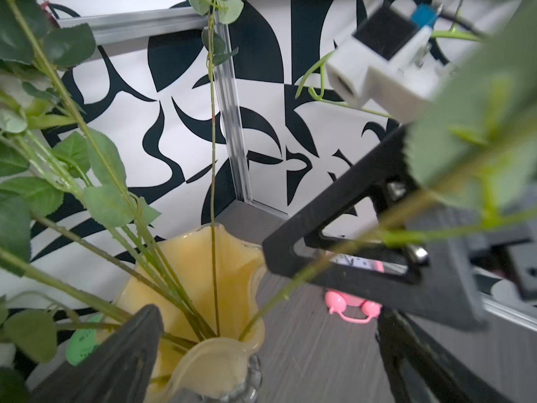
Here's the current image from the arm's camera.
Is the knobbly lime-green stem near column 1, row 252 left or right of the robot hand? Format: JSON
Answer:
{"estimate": "left"}
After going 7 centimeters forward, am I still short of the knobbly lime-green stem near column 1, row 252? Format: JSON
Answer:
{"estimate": false}
